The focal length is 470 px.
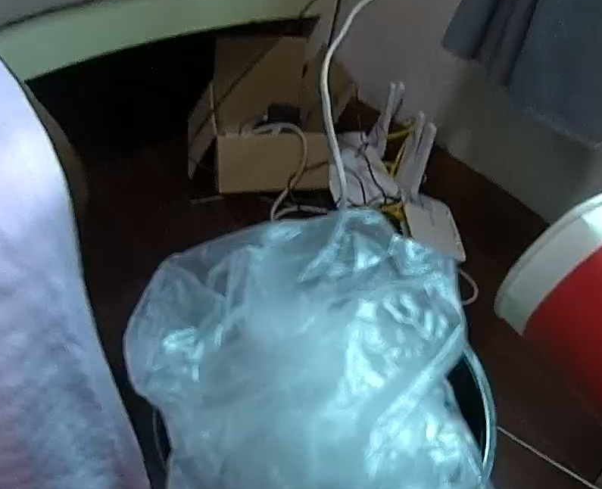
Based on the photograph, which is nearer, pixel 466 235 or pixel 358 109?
pixel 466 235

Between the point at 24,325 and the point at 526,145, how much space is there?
0.828m

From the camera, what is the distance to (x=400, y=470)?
6.0cm

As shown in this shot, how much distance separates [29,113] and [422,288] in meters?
0.132

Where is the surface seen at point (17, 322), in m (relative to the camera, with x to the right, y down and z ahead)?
(-0.083, 0.018, 0.117)

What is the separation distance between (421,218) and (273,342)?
2.398 feet

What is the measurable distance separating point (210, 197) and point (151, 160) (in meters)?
0.181

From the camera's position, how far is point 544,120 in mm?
530

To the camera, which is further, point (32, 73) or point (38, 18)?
point (32, 73)

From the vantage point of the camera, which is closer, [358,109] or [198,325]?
[198,325]

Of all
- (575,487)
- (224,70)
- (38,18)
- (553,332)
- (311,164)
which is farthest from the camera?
(224,70)

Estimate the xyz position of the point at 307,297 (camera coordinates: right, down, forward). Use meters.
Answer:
(0.001, 0.008, 0.074)

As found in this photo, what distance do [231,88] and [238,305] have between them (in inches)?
37.06

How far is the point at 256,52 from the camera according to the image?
920 millimetres

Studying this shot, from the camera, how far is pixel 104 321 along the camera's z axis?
0.604 meters

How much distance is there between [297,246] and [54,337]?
0.311 feet

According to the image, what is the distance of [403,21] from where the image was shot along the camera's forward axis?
855 millimetres

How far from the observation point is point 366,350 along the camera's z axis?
0.068 meters

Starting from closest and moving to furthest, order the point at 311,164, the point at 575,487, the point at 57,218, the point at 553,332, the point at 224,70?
the point at 57,218, the point at 553,332, the point at 575,487, the point at 311,164, the point at 224,70

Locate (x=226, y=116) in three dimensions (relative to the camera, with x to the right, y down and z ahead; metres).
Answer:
(-0.157, -0.276, 0.953)

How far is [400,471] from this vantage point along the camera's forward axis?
6.0 cm

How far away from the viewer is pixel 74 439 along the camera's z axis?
0.535 ft

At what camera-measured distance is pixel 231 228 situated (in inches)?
30.20
